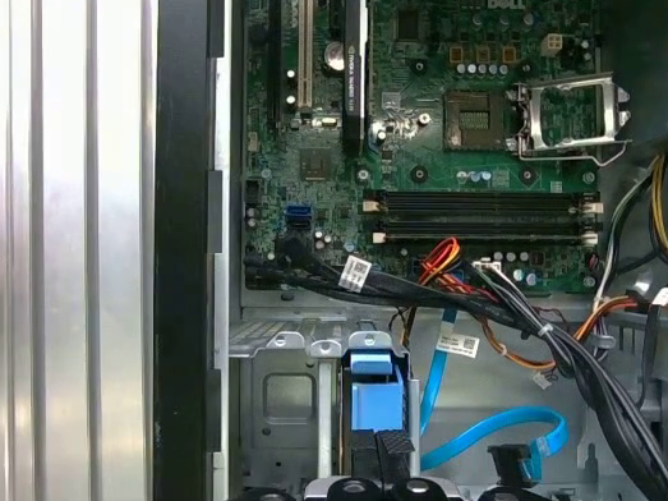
depth to the point at 198,254 ... 19 centimetres
the point at 258,143 z distance from camera ... 35 centimetres
distance between the point at 649,125 and the point at 428,433 ... 25 centimetres
